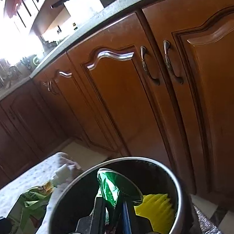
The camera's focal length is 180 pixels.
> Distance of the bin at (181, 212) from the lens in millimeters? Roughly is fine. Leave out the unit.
163
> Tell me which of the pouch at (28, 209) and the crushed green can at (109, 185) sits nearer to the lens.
crushed green can
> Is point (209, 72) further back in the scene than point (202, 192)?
nope
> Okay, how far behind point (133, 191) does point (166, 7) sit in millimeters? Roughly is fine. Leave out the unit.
193
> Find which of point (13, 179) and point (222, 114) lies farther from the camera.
point (13, 179)
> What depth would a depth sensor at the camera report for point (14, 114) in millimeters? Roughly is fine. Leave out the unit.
1375
